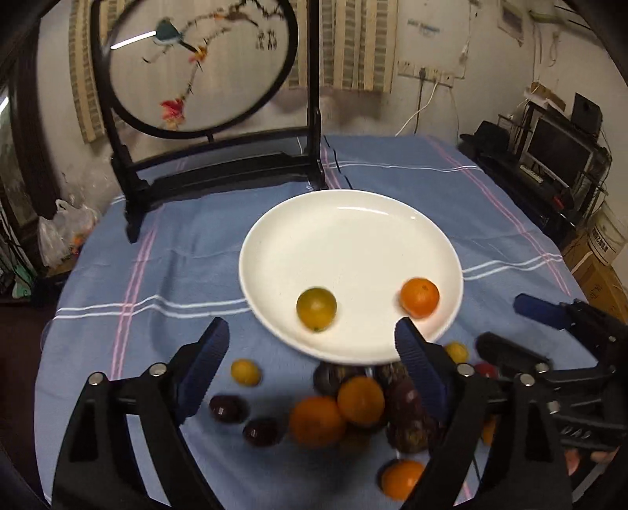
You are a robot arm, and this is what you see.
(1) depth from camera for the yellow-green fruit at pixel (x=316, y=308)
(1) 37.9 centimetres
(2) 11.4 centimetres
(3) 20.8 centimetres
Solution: 3
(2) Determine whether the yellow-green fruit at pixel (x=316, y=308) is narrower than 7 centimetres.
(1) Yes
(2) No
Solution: 1
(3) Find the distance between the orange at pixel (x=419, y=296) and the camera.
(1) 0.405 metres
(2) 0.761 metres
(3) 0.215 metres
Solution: 3
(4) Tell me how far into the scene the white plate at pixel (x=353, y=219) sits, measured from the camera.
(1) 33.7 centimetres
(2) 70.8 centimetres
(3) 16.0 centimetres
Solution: 1
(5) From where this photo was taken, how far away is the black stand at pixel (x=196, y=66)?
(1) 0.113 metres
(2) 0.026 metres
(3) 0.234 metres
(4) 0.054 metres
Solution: 3
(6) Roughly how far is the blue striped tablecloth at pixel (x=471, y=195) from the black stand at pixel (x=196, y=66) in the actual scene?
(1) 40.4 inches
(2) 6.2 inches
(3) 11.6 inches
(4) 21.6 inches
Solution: 4
